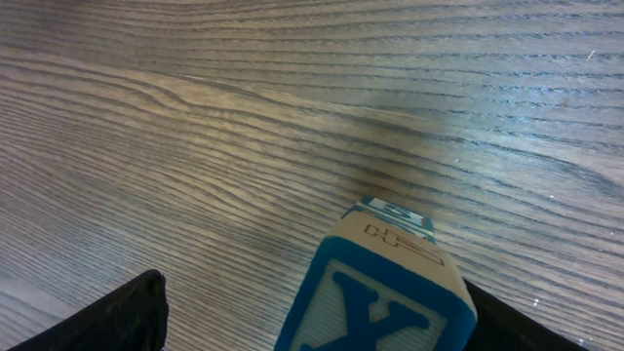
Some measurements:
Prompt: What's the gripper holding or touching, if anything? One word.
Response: Block

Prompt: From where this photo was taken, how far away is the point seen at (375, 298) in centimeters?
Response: 5.7 centimeters or so.

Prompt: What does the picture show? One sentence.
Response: A wrist-camera view of a blue-trimmed letter block marked X between dark gripper fingers, over a wood-grain surface.

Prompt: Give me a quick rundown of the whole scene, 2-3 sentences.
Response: A block with a blue-framed face and a blue letter X sits at the bottom of the view, with another blue-and-white patterned piece visible just behind it. Dark gripper fingers show at the bottom edge on either side. The background is a brown wood surface with strong grain lines.

